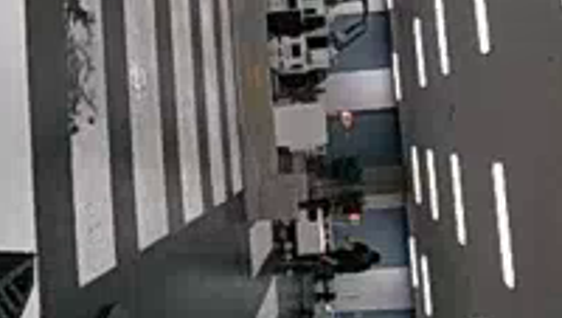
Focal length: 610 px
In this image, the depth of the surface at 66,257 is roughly 242cm.
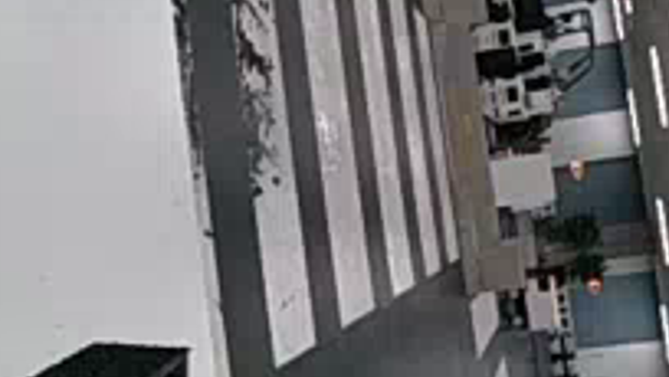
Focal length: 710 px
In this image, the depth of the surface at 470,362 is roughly 629cm.
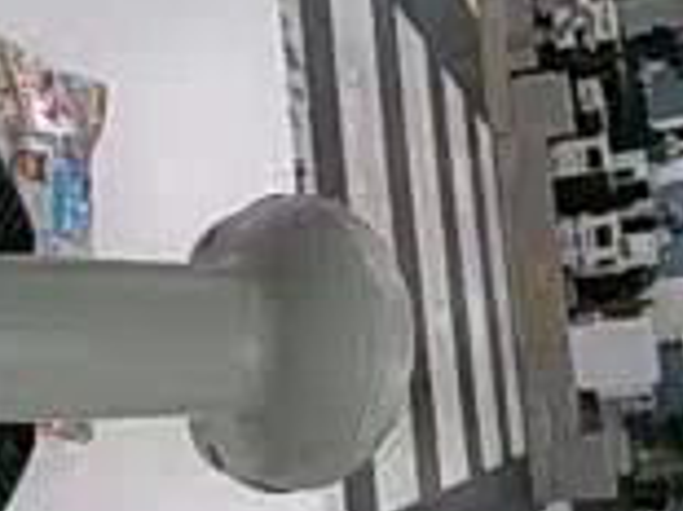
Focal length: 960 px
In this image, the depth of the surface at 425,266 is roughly 444cm.
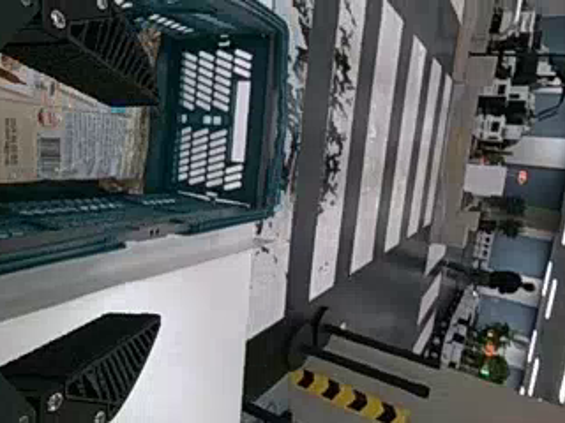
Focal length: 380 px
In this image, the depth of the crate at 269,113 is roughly 41cm.
